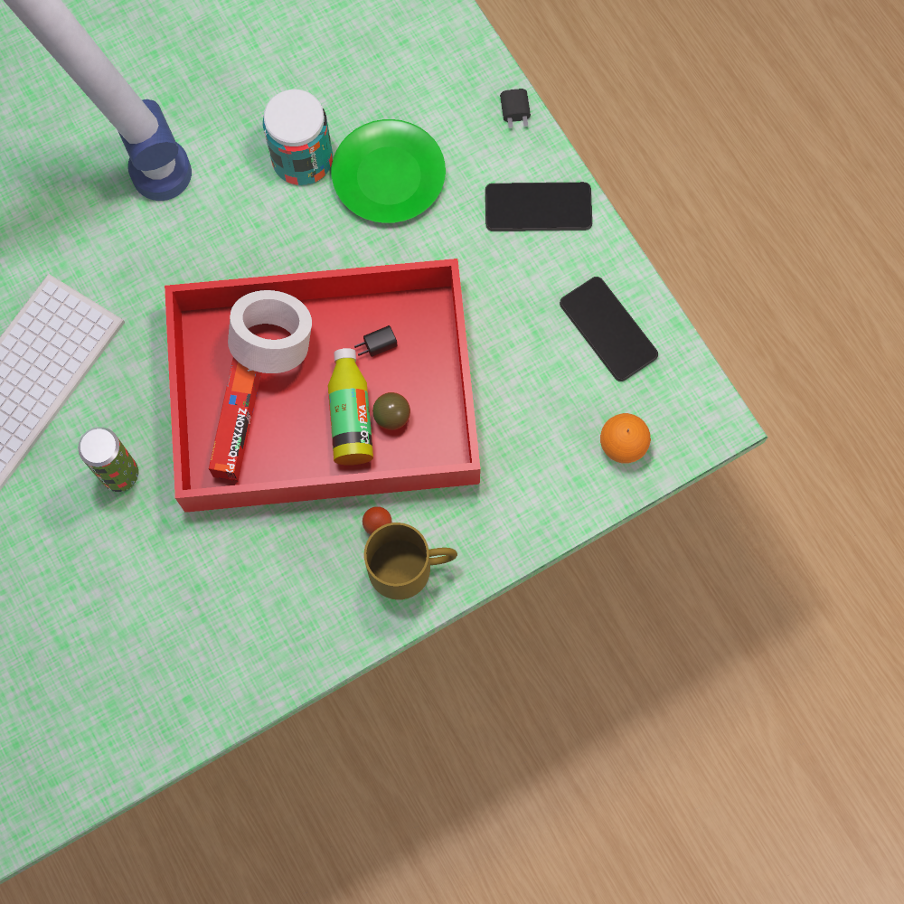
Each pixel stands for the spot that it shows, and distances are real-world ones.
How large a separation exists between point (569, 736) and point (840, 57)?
4.674ft

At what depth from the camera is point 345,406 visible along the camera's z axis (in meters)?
2.076

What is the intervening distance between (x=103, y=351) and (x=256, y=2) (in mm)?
586

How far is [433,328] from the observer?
7.100 feet

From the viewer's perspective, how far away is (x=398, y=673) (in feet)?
8.842

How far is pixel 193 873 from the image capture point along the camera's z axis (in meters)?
2.602

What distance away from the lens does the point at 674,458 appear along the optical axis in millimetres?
2113

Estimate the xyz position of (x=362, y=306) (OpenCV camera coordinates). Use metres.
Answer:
(-0.126, -0.205, 2.174)

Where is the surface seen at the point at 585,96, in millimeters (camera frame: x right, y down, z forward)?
(259, -690, 3009)

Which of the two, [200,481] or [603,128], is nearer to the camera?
[200,481]

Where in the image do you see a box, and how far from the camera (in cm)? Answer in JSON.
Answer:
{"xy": [234, 422], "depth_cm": 208.0}

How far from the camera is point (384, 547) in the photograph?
2.075 metres

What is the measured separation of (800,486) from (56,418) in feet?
4.412

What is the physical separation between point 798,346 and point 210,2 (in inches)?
48.66

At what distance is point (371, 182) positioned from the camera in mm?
2226

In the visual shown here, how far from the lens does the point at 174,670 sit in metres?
2.034

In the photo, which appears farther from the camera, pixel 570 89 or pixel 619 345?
pixel 570 89

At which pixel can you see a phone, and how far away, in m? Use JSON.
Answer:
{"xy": [608, 328], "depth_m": 2.157}

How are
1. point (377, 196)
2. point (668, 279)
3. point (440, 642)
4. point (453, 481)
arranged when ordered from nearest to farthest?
point (453, 481), point (377, 196), point (440, 642), point (668, 279)
